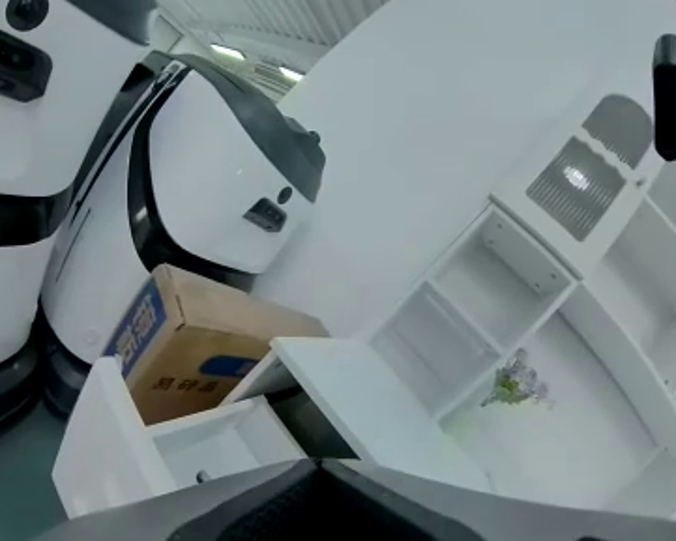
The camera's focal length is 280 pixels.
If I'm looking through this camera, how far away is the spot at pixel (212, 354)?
~0.473 meters
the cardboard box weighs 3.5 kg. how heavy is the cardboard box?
3.5 kg
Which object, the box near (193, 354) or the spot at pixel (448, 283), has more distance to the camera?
the spot at pixel (448, 283)
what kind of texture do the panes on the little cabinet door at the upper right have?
ribbed, with fine parallel lines
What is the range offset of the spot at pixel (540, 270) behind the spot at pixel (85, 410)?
~0.533 meters
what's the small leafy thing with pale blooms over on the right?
a bunch of flowers
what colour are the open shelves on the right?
the shelves are white.
